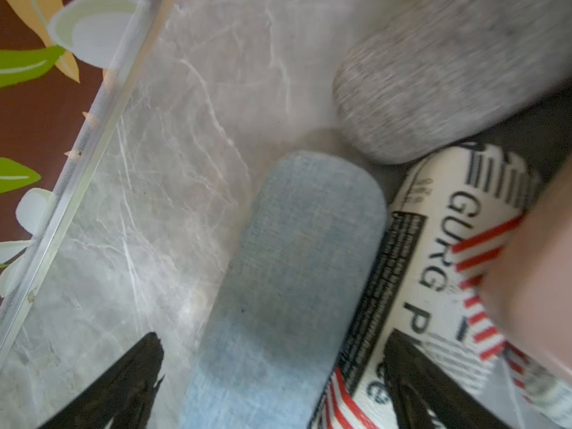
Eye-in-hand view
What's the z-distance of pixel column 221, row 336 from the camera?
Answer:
The depth of pixel column 221, row 336 is 0.111 m.
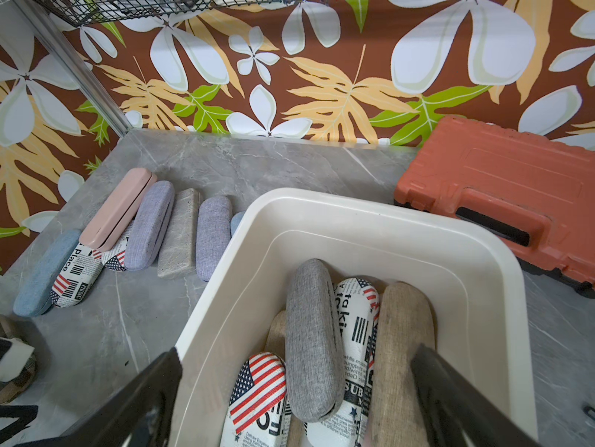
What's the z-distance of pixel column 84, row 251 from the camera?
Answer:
The depth of pixel column 84, row 251 is 0.449 m.
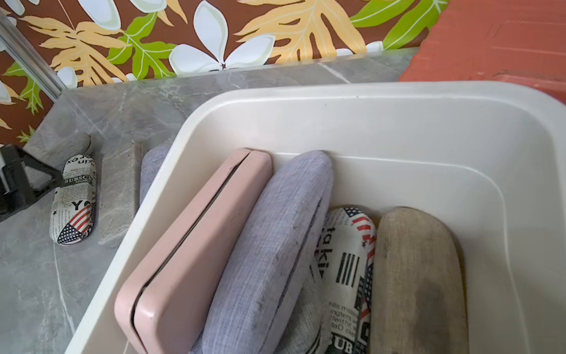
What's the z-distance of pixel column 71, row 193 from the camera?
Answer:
The depth of pixel column 71, row 193 is 0.437 m.
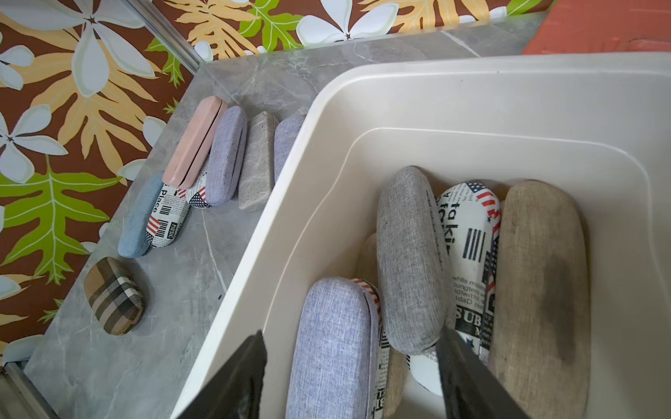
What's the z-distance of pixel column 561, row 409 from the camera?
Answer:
The depth of pixel column 561, row 409 is 0.164 m.
